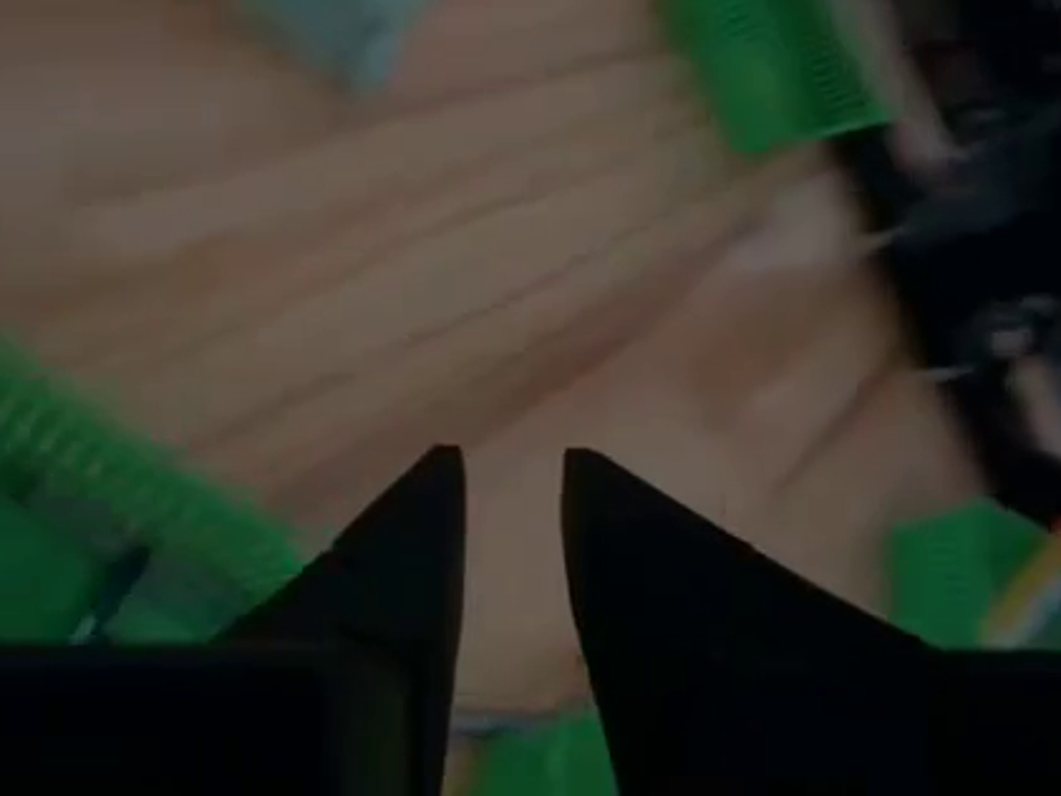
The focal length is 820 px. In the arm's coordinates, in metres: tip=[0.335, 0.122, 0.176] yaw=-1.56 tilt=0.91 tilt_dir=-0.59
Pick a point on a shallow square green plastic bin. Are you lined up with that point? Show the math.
Shallow square green plastic bin: at (749, 16)
Spot straight below the gripper: (135, 584)
Error right in the image: about 0.288 m
Error up in the image: about 0.325 m
Image right, in the arm's axes = (cos(yaw), sin(yaw)) = (cos(-1.56), sin(-1.56)) = (0.011, -1.000)
Image up, in the arm's axes = (-sin(yaw), cos(yaw)) = (1.000, 0.011)
Move = error right * image right + error up * image up = 0.288 * (0.011, -1.000) + 0.325 * (1.000, 0.011) = (0.328, -0.284) m
New position = tip + move = (0.335, 0.122) + (0.328, -0.284) = (0.663, -0.162) m
Length of the move = sqrt(0.328^2 + (-0.284)^2) = 0.434 m
Lined up (within 0.02 m)? 0.434 >= 0.02, so no
